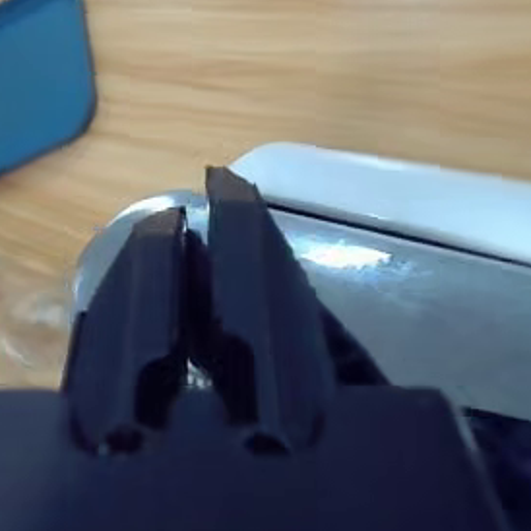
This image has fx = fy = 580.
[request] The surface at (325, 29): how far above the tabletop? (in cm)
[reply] It's 0.0 centimetres up.
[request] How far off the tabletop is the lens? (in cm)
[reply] It's 31.6 centimetres up.
